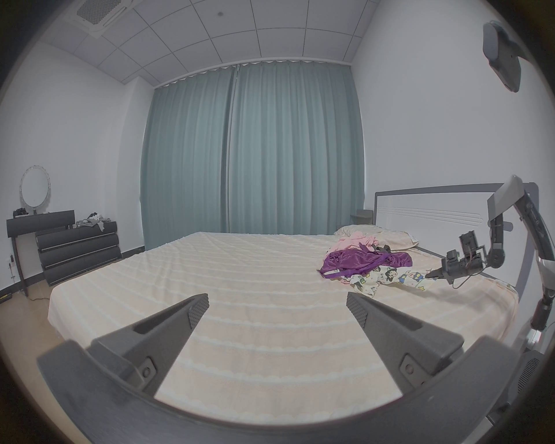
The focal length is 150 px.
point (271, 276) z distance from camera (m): 0.62
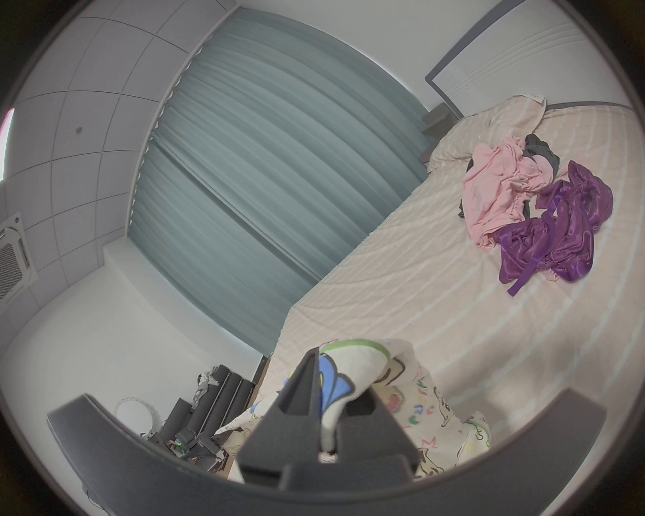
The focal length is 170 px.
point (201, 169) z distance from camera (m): 1.33
